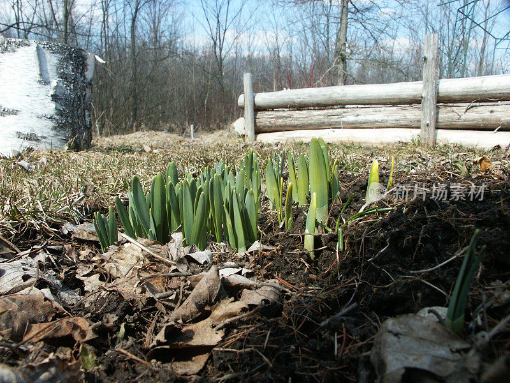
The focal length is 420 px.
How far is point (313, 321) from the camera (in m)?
0.396
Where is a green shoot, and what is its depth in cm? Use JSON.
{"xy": [464, 285], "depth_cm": 31.0}
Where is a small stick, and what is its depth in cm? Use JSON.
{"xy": [146, 249], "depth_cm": 50.5}
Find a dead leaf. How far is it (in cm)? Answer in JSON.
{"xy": [193, 339], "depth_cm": 39.2}
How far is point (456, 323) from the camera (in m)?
0.322
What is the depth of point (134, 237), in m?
0.555
